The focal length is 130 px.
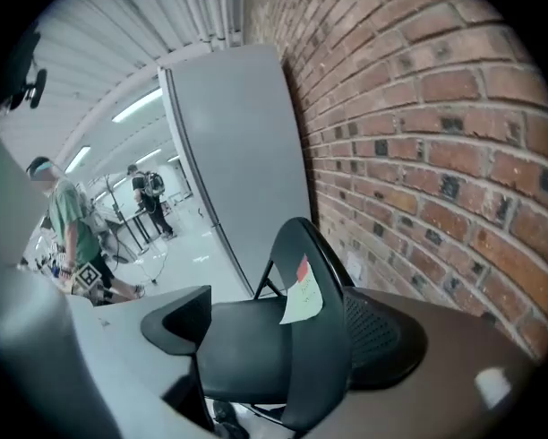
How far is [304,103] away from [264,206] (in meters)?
0.528

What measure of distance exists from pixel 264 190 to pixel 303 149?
345 mm

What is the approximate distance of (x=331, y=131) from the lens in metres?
0.420

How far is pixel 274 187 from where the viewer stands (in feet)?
2.088

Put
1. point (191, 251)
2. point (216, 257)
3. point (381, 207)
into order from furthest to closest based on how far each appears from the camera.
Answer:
point (191, 251) > point (216, 257) > point (381, 207)

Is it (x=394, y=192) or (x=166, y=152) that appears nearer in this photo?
(x=394, y=192)

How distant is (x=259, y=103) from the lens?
47.2 centimetres

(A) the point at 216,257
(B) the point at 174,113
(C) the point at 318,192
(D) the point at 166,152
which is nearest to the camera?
(B) the point at 174,113

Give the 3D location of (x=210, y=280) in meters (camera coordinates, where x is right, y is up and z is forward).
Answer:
(-0.619, -0.604, 1.195)

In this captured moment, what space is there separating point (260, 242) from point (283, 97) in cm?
72.9

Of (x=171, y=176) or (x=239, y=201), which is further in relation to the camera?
(x=171, y=176)

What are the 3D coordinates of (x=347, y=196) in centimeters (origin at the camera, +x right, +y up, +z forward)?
(27.6, 8.5, 46.7)

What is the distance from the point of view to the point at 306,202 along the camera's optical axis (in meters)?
0.702

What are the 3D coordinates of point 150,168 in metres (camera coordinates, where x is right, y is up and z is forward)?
(-4.410, 1.806, 3.674)

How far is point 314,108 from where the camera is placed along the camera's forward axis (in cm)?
45.2

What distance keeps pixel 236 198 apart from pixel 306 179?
44.0 centimetres

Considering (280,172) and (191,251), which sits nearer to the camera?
(280,172)

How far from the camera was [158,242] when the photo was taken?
92.85 inches

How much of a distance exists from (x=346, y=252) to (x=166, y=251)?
257.6 centimetres

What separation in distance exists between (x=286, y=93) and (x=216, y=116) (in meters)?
0.324

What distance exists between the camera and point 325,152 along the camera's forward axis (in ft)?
1.690

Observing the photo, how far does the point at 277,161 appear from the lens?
0.590 metres

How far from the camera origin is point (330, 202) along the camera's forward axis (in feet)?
1.995
